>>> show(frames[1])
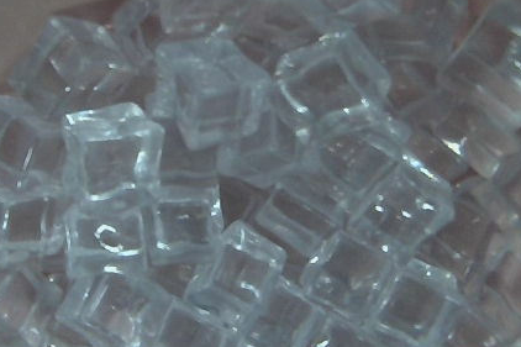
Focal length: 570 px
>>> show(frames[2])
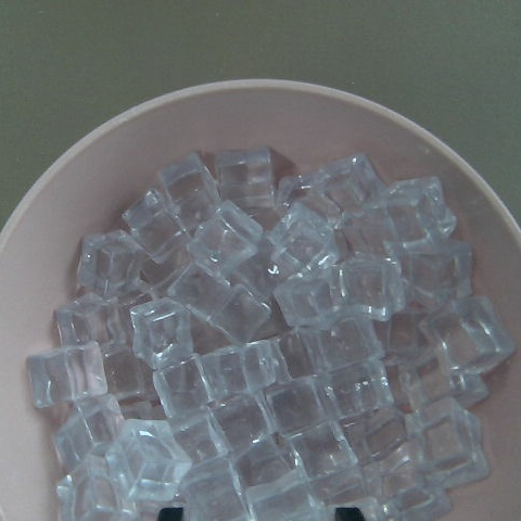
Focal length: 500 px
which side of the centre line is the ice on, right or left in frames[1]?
left
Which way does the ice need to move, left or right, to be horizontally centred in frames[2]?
right
